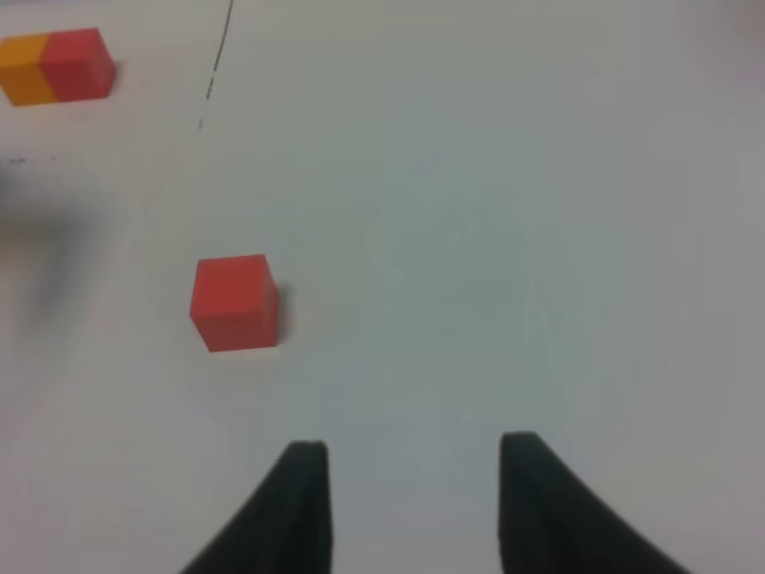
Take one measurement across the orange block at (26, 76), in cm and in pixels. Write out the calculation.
Actual span ~ 5.1 cm
Edge pixels: (21, 36), (30, 104)
Apparent span = sqrt((30 - 21)**2 + (104 - 36)**2) = 69 px
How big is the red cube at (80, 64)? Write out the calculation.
Actual span ~ 5.4 cm
Edge pixels: (41, 69), (113, 61)
Apparent span = sqrt((113 - 41)**2 + (69 - 61)**2) = 72 px
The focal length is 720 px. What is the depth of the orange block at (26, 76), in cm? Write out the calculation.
Depth = focal length * actual span / apparent span = 720 * 5.1 / 69 = 53.2 cm
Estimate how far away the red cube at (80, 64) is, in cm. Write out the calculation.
Depth = focal length * actual span / apparent span = 720 * 5.4 / 72 = 54.0 cm
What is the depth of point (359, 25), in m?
0.603
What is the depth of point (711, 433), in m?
0.352
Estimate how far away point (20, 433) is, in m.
0.386
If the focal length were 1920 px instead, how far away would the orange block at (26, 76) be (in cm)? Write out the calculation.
Depth = focal length * actual span / apparent span = 1920 * 5.1 / 69 = 141.9 cm
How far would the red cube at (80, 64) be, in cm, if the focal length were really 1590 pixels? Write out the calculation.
Depth = focal length * actual span / apparent span = 1590 * 5.4 / 72 = 119.2 cm
